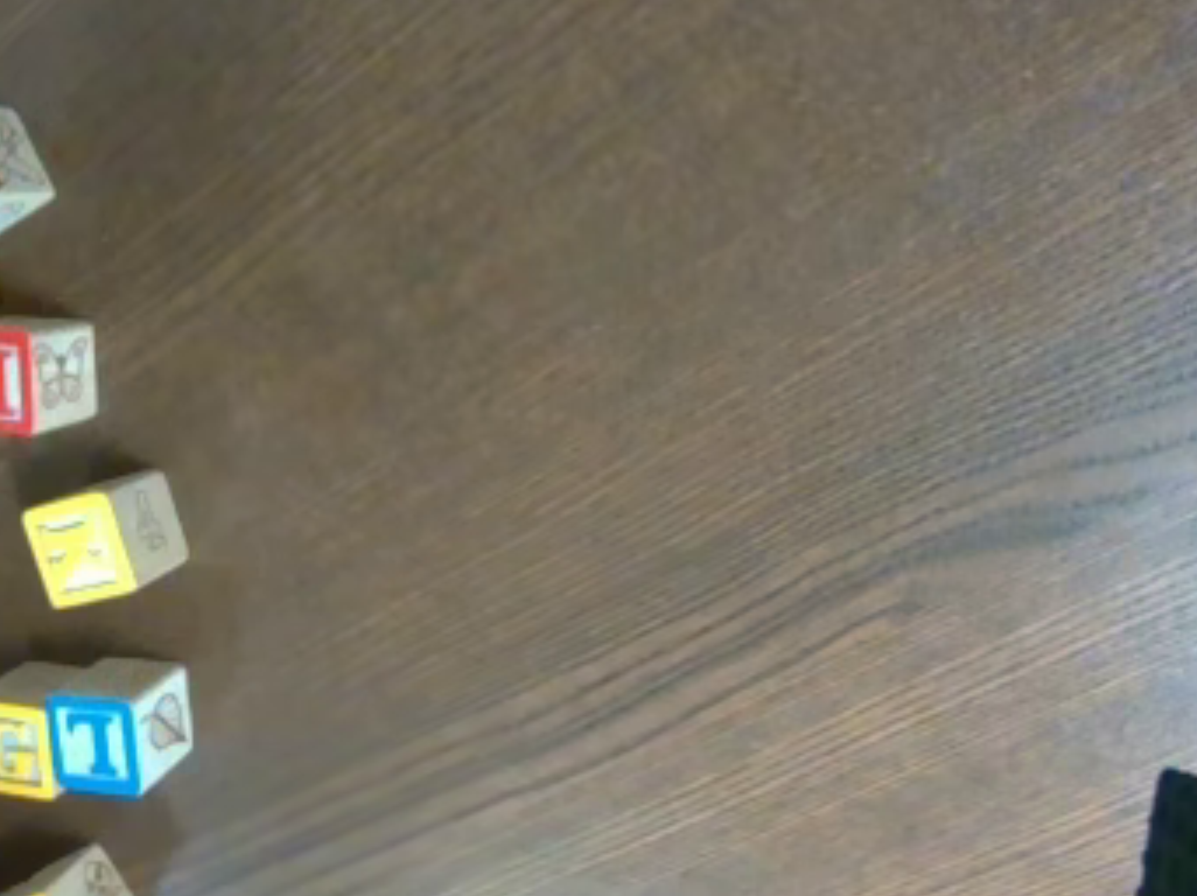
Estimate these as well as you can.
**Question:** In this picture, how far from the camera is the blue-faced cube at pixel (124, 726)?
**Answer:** Close to 0.333m.

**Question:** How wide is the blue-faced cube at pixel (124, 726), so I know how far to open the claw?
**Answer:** Roughly 0.041m.

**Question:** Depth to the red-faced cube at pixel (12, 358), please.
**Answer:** Roughly 0.321m from the viewpoint.

